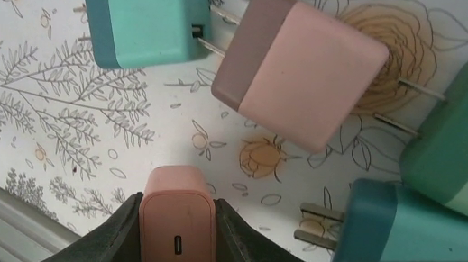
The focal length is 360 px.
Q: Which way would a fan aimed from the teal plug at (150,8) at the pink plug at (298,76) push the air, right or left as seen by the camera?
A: right
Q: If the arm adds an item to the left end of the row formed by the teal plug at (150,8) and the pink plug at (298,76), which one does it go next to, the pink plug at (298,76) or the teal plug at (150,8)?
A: the teal plug
